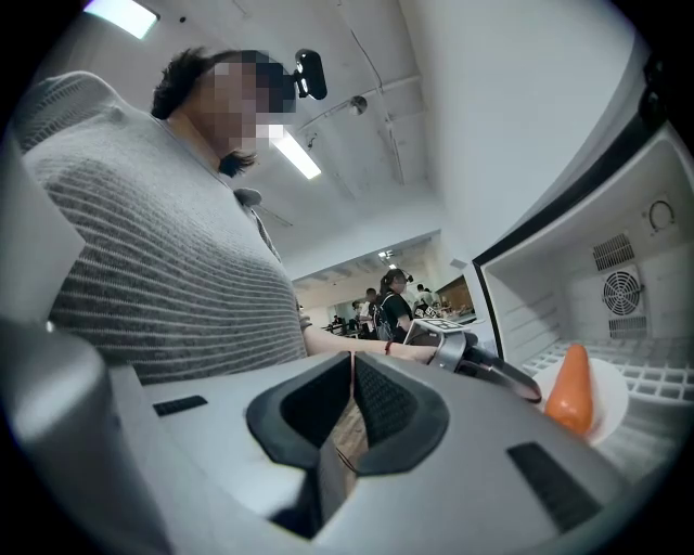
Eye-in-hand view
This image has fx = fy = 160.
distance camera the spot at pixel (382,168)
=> 250.0 cm from the camera.
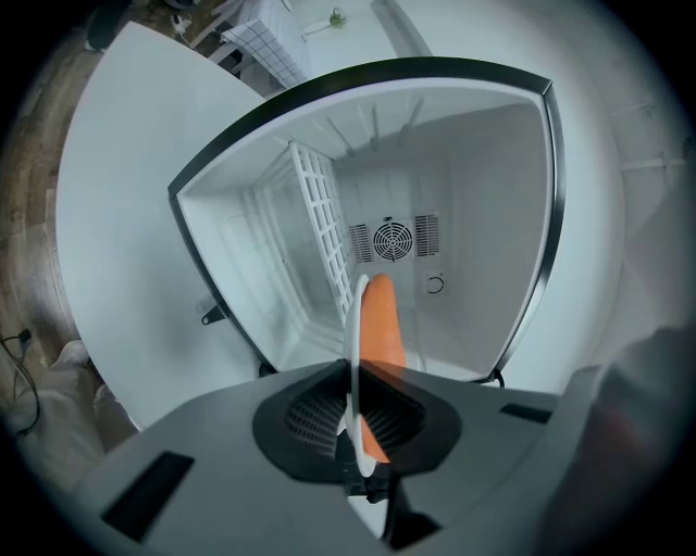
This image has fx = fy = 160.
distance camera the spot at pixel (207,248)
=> 19.5 cm from the camera.
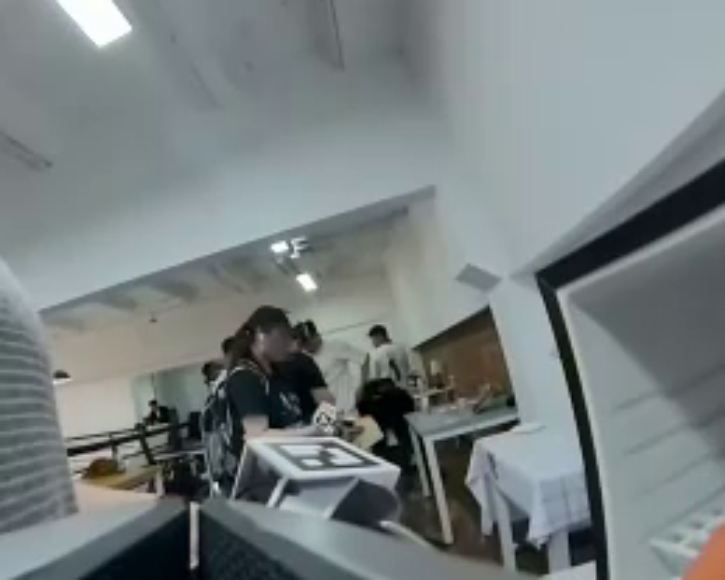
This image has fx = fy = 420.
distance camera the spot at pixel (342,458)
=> 22.3 cm from the camera.
